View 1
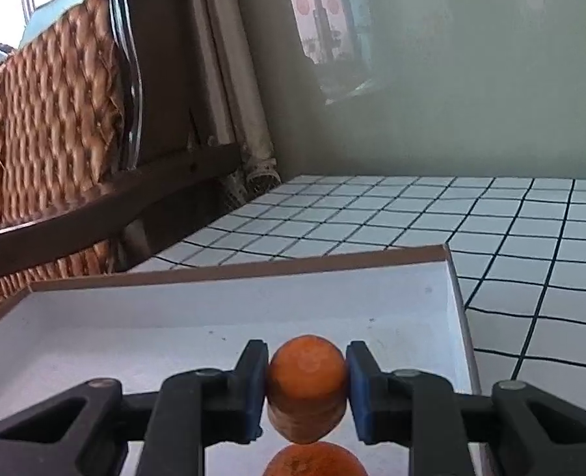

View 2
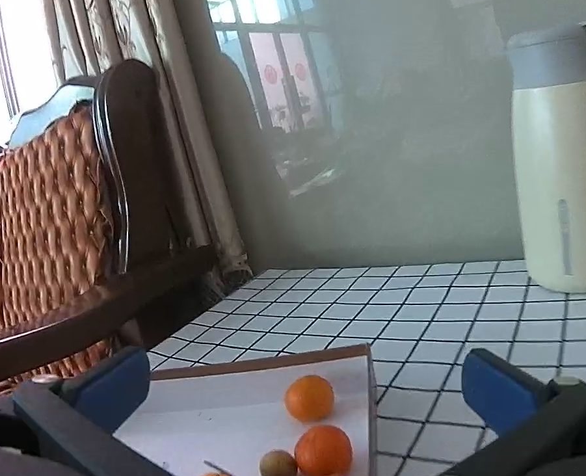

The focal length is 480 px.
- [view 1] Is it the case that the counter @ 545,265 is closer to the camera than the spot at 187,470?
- No
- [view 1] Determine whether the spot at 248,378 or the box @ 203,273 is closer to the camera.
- The spot at 248,378
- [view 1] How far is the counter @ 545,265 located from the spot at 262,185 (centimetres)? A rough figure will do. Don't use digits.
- Forty-nine centimetres
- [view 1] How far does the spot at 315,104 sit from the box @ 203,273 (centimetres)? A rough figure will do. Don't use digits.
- Forty-two centimetres
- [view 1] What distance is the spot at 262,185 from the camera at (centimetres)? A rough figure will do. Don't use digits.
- Seventy-five centimetres
